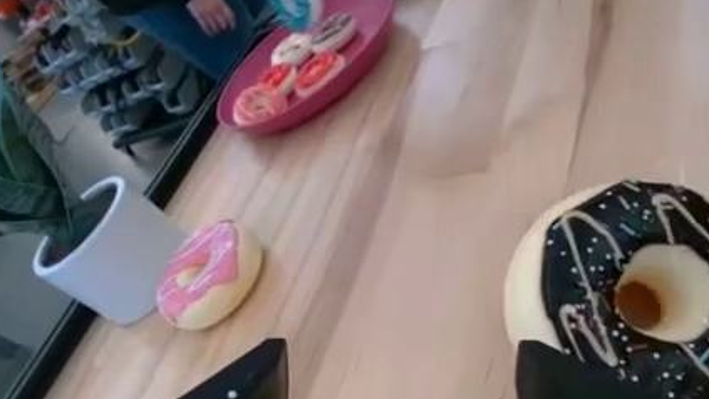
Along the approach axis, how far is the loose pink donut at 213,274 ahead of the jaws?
about 23.1 centimetres

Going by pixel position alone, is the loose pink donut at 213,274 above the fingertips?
yes

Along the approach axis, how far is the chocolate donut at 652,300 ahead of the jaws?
about 6.1 centimetres

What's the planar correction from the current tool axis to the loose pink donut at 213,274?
left 10.3 centimetres and down 6.3 centimetres

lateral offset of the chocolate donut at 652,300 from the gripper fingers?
right 8.3 centimetres

